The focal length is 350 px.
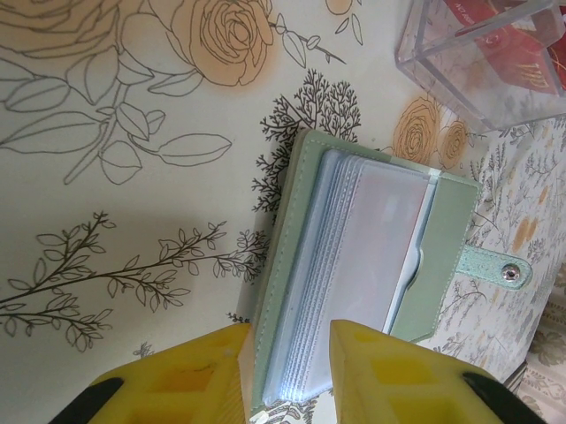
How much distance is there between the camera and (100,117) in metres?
0.073

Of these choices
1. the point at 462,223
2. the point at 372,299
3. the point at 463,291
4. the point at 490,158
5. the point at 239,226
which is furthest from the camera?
the point at 463,291

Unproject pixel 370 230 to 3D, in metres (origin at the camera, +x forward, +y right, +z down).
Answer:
(0.130, 0.032, 0.007)

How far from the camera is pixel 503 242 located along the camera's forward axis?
0.310 meters

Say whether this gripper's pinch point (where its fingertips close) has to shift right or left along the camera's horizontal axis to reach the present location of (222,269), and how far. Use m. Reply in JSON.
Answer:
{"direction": "left", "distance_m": 0.021}

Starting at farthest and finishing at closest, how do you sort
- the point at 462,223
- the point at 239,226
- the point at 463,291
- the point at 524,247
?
the point at 524,247, the point at 463,291, the point at 462,223, the point at 239,226

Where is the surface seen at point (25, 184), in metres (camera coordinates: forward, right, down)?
(0.068, -0.052, -0.006)

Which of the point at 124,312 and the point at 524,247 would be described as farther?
the point at 524,247

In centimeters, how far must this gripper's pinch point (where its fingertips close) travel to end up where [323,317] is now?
3.3

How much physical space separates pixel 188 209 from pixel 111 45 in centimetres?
4.2

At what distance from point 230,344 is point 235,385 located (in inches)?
0.42

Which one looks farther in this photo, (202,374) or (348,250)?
(348,250)

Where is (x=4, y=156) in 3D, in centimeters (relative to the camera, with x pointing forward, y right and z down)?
(6.4, -5.3, -1.1)

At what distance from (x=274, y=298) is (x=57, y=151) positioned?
0.075m

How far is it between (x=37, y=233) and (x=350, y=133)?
0.101 metres

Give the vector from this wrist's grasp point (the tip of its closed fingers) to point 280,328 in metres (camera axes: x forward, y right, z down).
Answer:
(0.026, -0.004, 0.006)

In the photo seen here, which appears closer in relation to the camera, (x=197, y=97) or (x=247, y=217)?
(x=197, y=97)

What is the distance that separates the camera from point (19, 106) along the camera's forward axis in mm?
64

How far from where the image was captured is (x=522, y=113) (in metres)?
0.188

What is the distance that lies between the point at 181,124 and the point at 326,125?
0.053 meters

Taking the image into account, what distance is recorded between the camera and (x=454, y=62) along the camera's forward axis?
0.466 ft

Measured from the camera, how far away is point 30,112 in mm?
65

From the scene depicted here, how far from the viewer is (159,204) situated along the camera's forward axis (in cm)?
8.7

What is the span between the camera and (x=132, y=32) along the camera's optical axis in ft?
0.237

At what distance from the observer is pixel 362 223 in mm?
124

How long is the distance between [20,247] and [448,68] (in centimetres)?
16.1

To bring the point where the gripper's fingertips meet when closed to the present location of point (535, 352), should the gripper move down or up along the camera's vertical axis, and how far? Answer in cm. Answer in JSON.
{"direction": "down", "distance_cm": 23.7}
